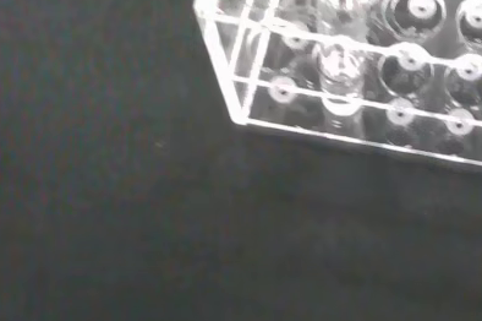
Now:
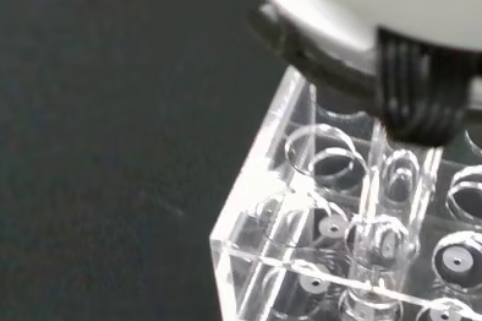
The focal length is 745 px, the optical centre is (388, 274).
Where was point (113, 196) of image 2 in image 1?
out of view
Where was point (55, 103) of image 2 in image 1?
out of view
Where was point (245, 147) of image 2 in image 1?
out of view
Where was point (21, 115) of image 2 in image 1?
out of view
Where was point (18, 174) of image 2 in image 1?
out of view
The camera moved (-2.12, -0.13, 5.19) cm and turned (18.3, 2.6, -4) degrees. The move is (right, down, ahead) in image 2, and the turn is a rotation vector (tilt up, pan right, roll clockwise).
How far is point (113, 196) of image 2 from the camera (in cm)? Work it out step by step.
In image 1: out of view, so can't triangulate
Estimated depth ≈ 28.5 cm
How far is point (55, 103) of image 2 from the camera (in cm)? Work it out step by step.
In image 1: out of view, so can't triangulate
Estimated depth ≈ 30.8 cm
